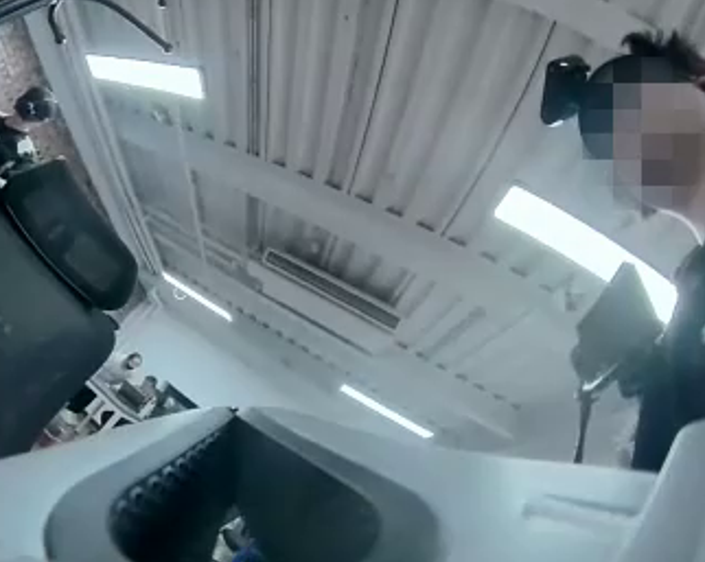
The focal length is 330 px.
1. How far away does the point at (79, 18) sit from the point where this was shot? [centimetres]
137.5 centimetres.
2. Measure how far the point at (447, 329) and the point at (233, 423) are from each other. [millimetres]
2980 millimetres.
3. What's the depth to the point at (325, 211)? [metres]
2.245 metres.
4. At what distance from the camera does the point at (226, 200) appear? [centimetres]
270.2 centimetres.
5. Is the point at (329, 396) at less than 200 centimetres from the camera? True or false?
False.
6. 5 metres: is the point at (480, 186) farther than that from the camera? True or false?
False.
